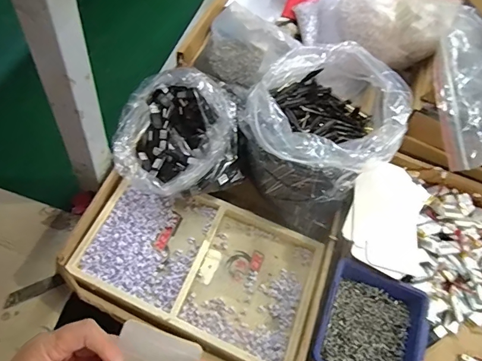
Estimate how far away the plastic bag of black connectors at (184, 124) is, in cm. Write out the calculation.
Endpoints: (112, 136), (236, 136)
True size ≈ 19.6 cm
Apparent size = 236 - 112 = 124 px
Focal length ≈ 410 px
Depth = focal length × true size / apparent size = 410 × 19.6 / 124 = 64.8 cm
